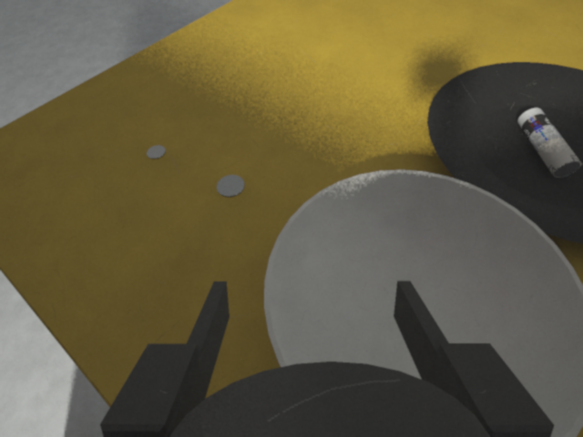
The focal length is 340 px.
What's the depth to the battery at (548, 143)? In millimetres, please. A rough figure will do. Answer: Maybe 305mm.
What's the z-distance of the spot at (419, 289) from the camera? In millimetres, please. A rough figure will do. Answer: 252mm or so.
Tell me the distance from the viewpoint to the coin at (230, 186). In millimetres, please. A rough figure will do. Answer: The depth is 317mm.
